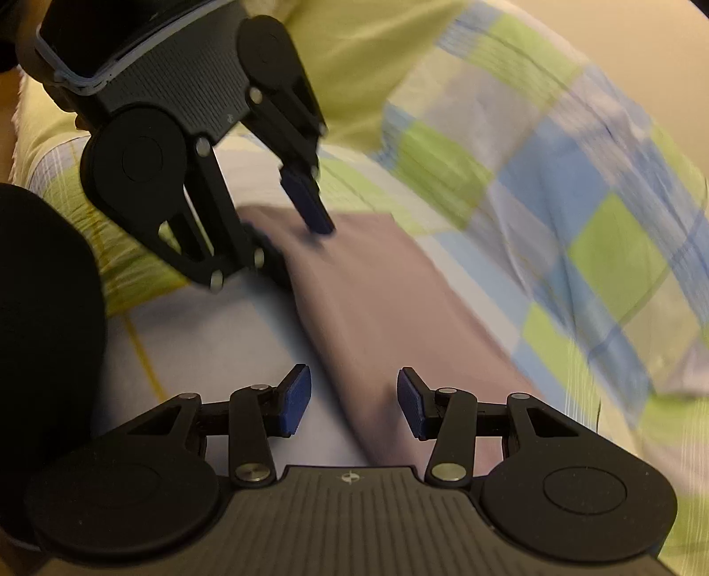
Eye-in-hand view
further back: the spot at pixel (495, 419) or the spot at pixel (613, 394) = spot at pixel (613, 394)
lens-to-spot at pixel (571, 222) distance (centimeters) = 43.0
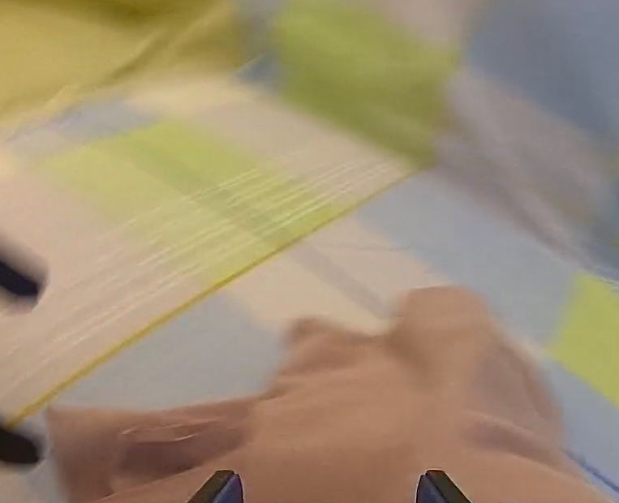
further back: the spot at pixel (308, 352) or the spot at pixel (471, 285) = spot at pixel (471, 285)
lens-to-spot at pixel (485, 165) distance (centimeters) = 50.6
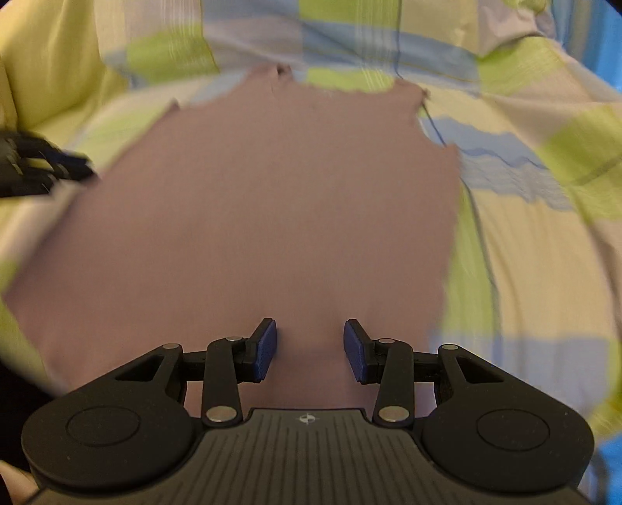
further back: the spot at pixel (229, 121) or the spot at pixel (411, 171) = spot at pixel (229, 121)
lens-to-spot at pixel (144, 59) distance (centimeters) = 37.5
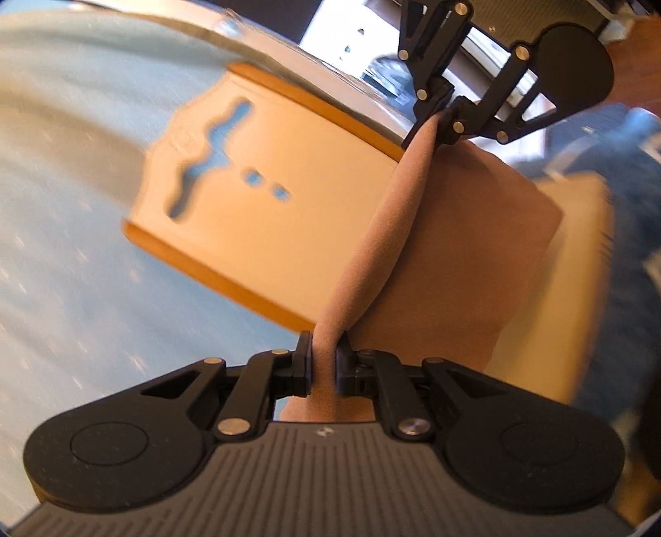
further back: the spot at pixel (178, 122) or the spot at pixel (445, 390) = spot at pixel (178, 122)
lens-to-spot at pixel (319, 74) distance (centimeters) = 52.6
